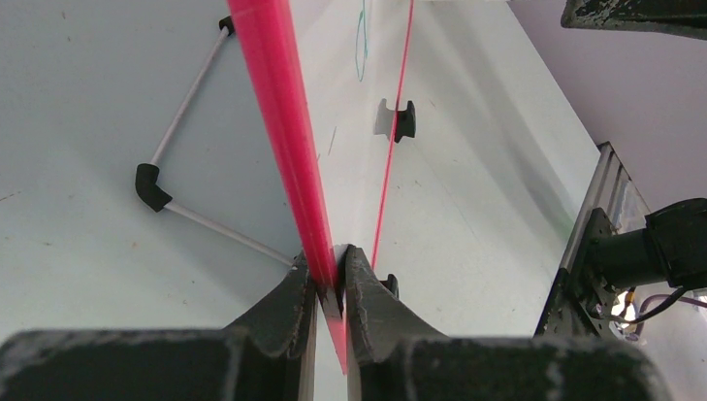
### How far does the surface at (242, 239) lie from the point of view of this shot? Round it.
24cm from the camera.

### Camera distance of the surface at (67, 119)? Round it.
The depth is 20cm.

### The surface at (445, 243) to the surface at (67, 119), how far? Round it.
Roughly 28cm.

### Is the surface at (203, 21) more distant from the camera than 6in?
Yes

